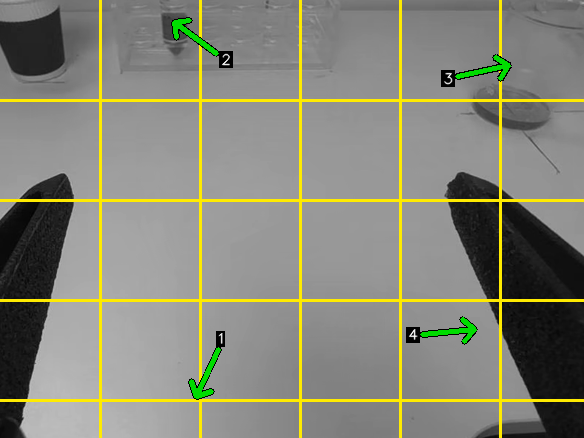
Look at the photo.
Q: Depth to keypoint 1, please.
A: That's 11.8 inches.
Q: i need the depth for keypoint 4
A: I'd say 14.2 inches.
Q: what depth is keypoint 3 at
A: 21.6 inches.
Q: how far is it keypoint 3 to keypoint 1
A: Straight line: 18.8 inches.
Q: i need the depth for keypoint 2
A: That's 20.0 inches.
